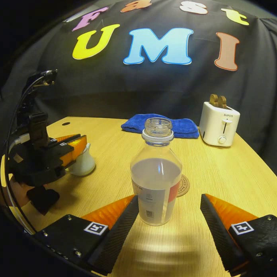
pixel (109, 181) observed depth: 279 millimetres
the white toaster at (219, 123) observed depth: 353 millimetres
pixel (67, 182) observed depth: 274 millimetres
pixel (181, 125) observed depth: 513 millimetres
